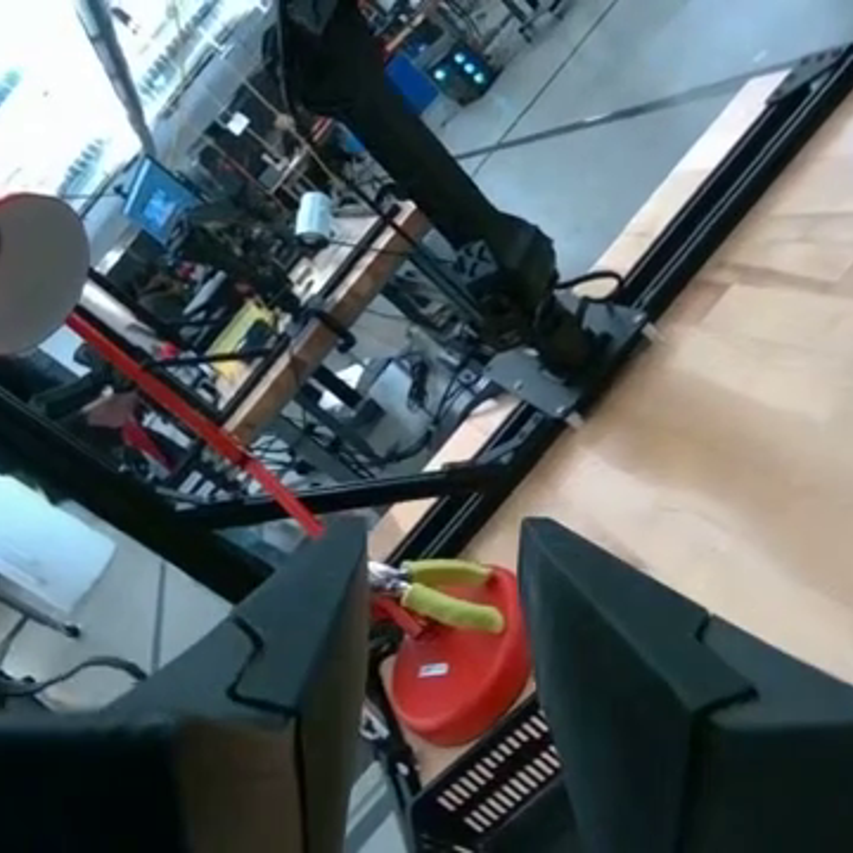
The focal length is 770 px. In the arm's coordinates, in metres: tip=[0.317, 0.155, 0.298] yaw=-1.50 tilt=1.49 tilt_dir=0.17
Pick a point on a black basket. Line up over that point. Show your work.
Black basket: pixel (491, 806)
Spot straight below the gripper: right of the image
Gap right in the image ≈ -0.240 m
Gap up in the image ≈ 0.225 m
Image right, in the arm's axes = (cos(yaw), sin(yaw)) = (cos(-1.50), sin(-1.50)) = (0.071, -0.997)
Image up, in the arm's axes = (-sin(yaw), cos(yaw)) = (0.997, 0.071)
Move = gap right × image right + gap up × image up = -0.240 × (0.071, -0.997) + 0.225 × (0.997, 0.071) = (0.207, 0.255) m
Goal = tip + move = (0.317, 0.155) + (0.207, 0.255) = (0.524, 0.410) m
Distance to move = √(0.207² + 0.255²) = 0.328 m
Lined up to begin with (within 0.02 m)? 0.328 ≥ 0.02, so no
